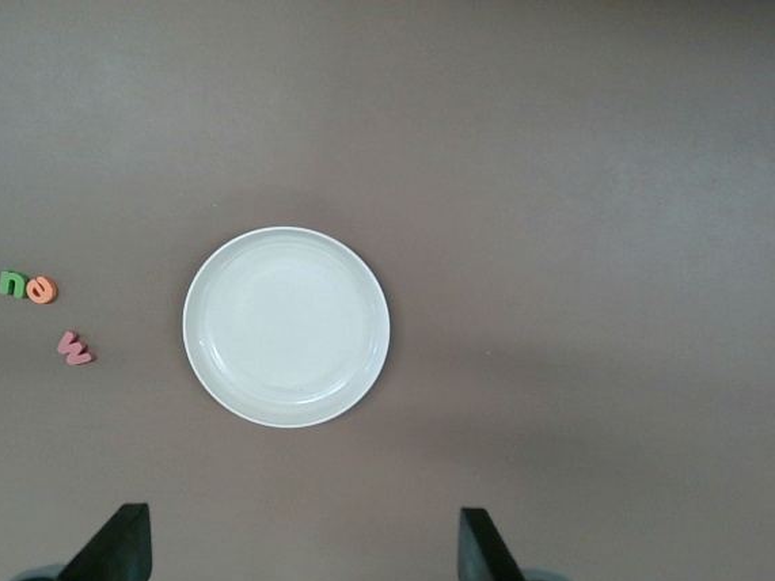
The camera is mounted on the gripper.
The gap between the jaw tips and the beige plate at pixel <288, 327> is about 37 cm.
